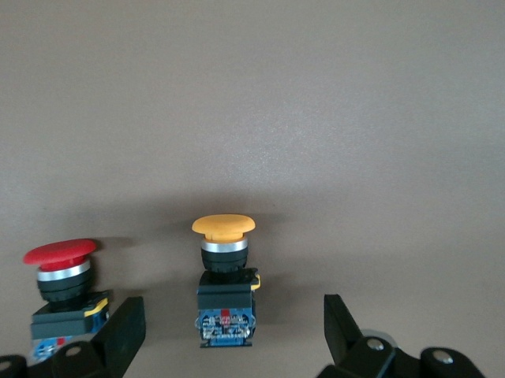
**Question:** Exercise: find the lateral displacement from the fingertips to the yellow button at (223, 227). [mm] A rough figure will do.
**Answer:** left by 8 mm

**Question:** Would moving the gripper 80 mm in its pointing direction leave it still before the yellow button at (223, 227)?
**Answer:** no

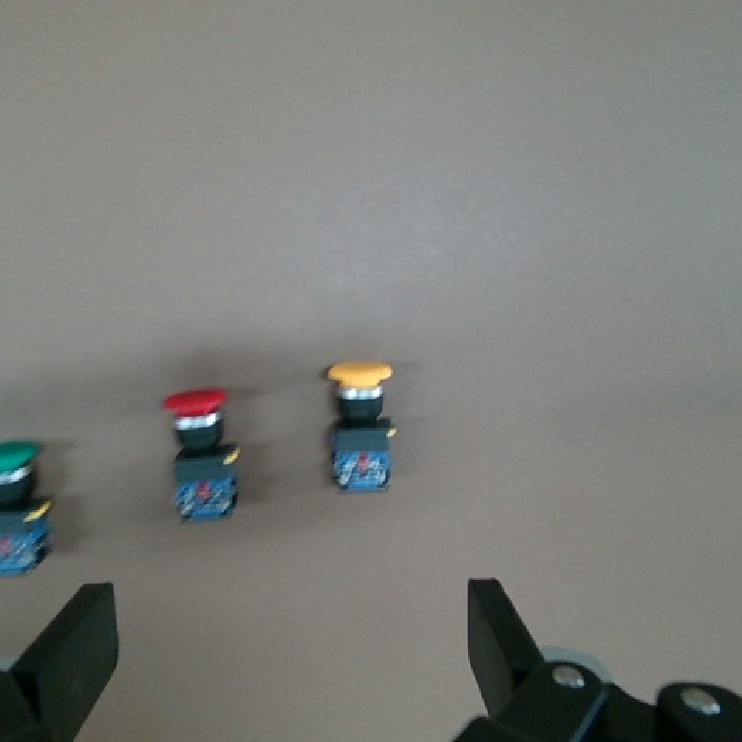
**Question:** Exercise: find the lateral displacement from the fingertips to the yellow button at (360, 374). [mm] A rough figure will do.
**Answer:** right by 31 mm

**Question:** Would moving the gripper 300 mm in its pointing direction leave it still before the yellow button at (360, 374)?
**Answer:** no

